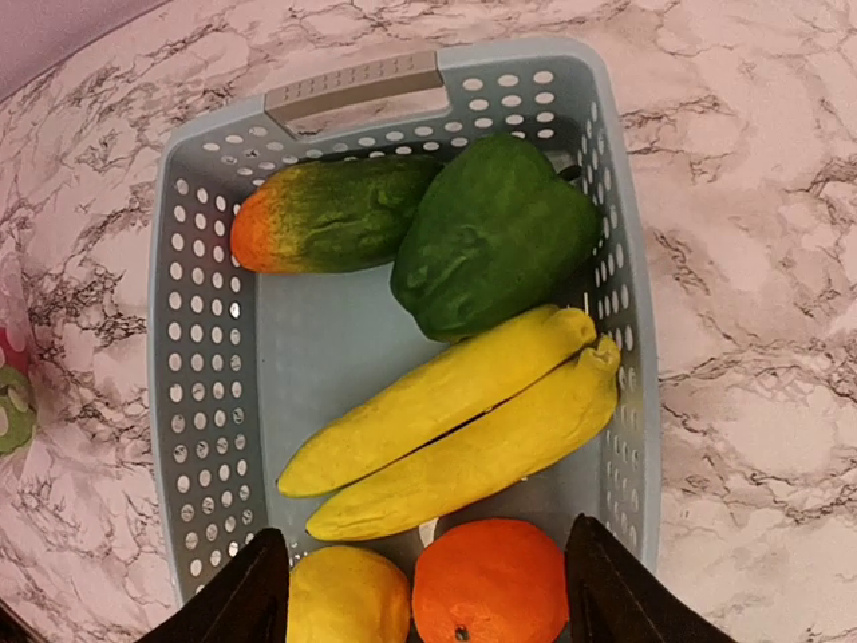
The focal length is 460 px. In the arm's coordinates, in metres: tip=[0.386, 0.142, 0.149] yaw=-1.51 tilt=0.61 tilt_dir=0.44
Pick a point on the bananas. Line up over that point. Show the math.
Bananas: pixel (455, 422)
Where the gripper would land: (479, 462)
Error right in the picture ≈ -0.012 m
Error up in the picture ≈ 0.017 m
Picture right, in the arm's axes = (cos(yaw), sin(yaw)) = (cos(-1.51), sin(-1.51)) = (0.061, -0.998)
Picture up, in the arm's axes = (-sin(yaw), cos(yaw)) = (0.998, 0.061)
Move = error right * picture right + error up * picture up = -0.012 * (0.061, -0.998) + 0.017 * (0.998, 0.061) = (0.016, 0.013) m
Target = tip + move = (0.386, 0.142) + (0.016, 0.013) = (0.402, 0.155) m
Length of the move = sqrt(0.016^2 + 0.013^2) = 0.021 m
Lined up before the move (within 0.02 m)? 0.021 >= 0.02, so no
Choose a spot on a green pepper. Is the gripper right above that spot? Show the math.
Green pepper: pixel (496, 248)
Where the gripper would land: (479, 462)
Error right in the picture ≈ 0.011 m
Error up in the picture ≈ 0.085 m
Picture right, in the arm's axes = (cos(yaw), sin(yaw)) = (cos(-1.51), sin(-1.51)) = (0.061, -0.998)
Picture up, in the arm's axes = (-sin(yaw), cos(yaw)) = (0.998, 0.061)
Move = error right * picture right + error up * picture up = 0.011 * (0.061, -0.998) + 0.085 * (0.998, 0.061) = (0.086, -0.006) m
Target = tip + move = (0.386, 0.142) + (0.086, -0.006) = (0.472, 0.136) m
Length of the move = sqrt(0.086^2 + (-0.006)^2) = 0.086 m
Lined up (within 0.02 m)? 0.086 >= 0.02, so no
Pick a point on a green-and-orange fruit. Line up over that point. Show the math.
Green-and-orange fruit: pixel (335, 215)
Where the gripper would land: (479, 462)
Error right in the picture ≈ -0.060 m
Error up in the picture ≈ 0.111 m
Picture right, in the arm's axes = (cos(yaw), sin(yaw)) = (cos(-1.51), sin(-1.51)) = (0.061, -0.998)
Picture up, in the arm's axes = (-sin(yaw), cos(yaw)) = (0.998, 0.061)
Move = error right * picture right + error up * picture up = -0.060 * (0.061, -0.998) + 0.111 * (0.998, 0.061) = (0.107, 0.067) m
Target = tip + move = (0.386, 0.142) + (0.107, 0.067) = (0.493, 0.209) m
Length of the move = sqrt(0.107^2 + 0.067^2) = 0.126 m
Lined up before the move (within 0.02 m)? 0.126 >= 0.02, so no
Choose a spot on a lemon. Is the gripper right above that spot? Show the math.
Lemon: pixel (348, 599)
Where the gripper would land: (479, 462)
Error right in the picture ≈ -0.053 m
Error up in the picture ≈ -0.061 m
Picture right, in the arm's axes = (cos(yaw), sin(yaw)) = (cos(-1.51), sin(-1.51)) = (0.061, -0.998)
Picture up, in the arm's axes = (-sin(yaw), cos(yaw)) = (0.998, 0.061)
Move = error right * picture right + error up * picture up = -0.053 * (0.061, -0.998) + (-0.061) * (0.998, 0.061) = (-0.064, 0.049) m
Target = tip + move = (0.386, 0.142) + (-0.064, 0.049) = (0.322, 0.191) m
Length of the move = sqrt((-0.064)^2 + 0.049^2) = 0.081 m
Lined up (within 0.02 m)? 0.081 >= 0.02, so no
